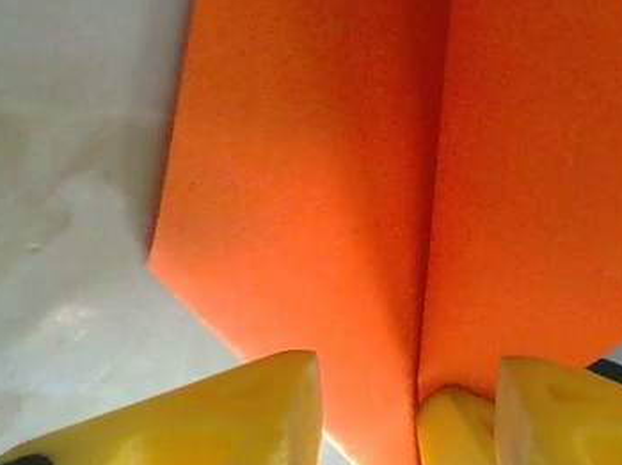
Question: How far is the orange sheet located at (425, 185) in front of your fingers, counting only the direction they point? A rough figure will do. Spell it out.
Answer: Four centimetres

